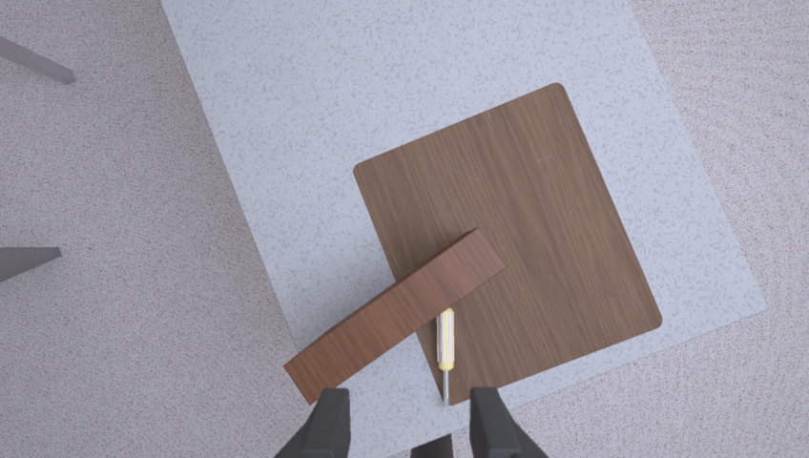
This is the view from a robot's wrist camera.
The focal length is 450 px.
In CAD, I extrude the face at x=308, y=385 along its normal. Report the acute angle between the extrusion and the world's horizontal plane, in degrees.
90
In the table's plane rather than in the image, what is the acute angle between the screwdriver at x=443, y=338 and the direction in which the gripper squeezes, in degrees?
90
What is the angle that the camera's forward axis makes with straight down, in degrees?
4
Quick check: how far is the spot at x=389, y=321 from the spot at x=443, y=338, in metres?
0.16
